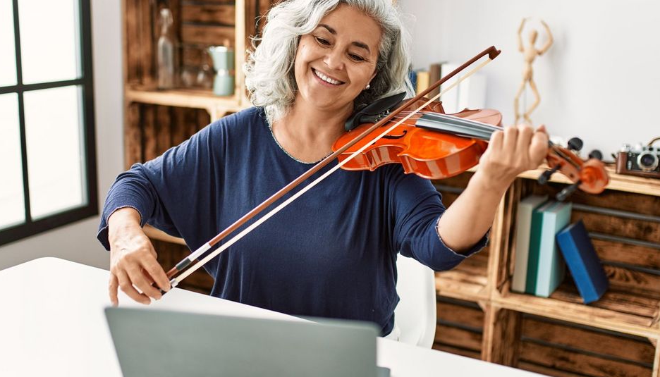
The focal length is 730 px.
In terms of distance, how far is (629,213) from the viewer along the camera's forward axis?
8.16ft

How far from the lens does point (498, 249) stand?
2.37m

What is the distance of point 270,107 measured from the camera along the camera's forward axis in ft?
5.67

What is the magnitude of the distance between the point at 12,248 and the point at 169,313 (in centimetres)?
194

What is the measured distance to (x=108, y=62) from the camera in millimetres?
2903

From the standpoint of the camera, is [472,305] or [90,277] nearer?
[90,277]

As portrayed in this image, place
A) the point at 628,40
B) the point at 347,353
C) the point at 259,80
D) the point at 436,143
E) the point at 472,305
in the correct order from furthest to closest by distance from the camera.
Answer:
the point at 472,305 > the point at 628,40 > the point at 259,80 > the point at 436,143 > the point at 347,353

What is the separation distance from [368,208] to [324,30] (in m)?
0.40

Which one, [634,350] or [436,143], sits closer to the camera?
[436,143]

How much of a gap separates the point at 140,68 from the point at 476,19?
1384 mm

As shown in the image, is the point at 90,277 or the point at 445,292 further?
the point at 445,292

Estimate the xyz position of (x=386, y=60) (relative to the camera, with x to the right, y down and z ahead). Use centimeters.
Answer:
(13, -30, 170)

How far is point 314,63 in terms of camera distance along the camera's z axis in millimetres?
1605

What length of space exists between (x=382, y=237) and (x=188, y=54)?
5.87ft

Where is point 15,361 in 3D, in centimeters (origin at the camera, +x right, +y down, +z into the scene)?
(-50, 28, 118)

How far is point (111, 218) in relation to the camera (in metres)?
1.43

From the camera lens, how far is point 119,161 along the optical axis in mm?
3046

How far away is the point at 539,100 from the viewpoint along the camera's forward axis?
245cm

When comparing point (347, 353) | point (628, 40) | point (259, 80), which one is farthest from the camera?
point (628, 40)

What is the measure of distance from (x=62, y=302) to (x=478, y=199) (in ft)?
2.63

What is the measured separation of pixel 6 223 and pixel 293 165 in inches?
57.5

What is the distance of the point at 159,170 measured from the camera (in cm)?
168

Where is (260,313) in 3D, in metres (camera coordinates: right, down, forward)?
(-0.13, 0.23, 1.37)
